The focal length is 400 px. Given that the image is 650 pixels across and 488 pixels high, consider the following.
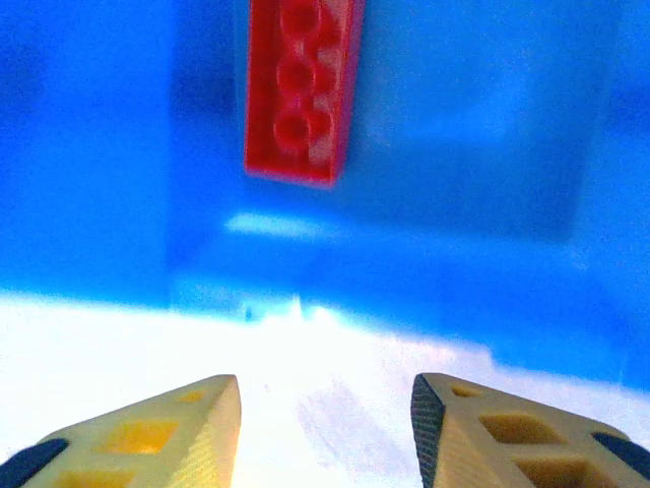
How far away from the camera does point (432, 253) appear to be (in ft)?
0.514

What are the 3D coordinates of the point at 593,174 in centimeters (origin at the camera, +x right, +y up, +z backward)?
(9.1, 2.4, -13.2)

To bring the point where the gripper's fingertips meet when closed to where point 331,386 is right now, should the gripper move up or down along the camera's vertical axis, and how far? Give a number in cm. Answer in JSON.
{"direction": "down", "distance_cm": 3.3}

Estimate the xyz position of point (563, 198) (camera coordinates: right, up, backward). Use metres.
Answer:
(0.084, 0.016, -0.137)

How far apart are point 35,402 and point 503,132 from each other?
31.3 centimetres

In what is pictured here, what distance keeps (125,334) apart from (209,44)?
0.511 ft

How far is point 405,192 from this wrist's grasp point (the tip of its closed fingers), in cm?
8.6

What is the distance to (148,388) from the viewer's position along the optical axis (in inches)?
8.92

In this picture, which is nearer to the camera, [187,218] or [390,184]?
[390,184]

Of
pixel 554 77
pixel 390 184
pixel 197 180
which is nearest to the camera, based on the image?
pixel 554 77

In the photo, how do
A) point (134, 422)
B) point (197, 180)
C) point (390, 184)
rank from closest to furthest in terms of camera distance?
point (134, 422) < point (390, 184) < point (197, 180)

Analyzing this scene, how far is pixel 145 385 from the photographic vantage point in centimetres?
22.6

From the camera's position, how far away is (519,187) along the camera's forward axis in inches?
5.50

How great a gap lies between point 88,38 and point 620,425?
269 mm

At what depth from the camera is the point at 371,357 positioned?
0.593 ft

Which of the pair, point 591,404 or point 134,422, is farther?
point 591,404

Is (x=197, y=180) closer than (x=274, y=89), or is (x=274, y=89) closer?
(x=274, y=89)

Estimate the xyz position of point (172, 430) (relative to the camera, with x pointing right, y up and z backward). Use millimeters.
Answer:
(-26, -32, -69)

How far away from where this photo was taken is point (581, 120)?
12.7 cm

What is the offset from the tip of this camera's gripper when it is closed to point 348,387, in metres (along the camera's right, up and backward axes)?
(0.012, -0.033, -0.097)

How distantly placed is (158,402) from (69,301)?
179 mm

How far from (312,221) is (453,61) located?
7.7 centimetres

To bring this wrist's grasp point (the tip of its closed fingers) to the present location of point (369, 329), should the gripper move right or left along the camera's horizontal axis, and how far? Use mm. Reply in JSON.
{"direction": "right", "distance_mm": 20}

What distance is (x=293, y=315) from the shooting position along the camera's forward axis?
7.24 inches

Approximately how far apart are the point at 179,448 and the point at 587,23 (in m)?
0.151

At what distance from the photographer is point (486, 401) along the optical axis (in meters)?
0.074

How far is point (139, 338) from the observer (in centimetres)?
21.5
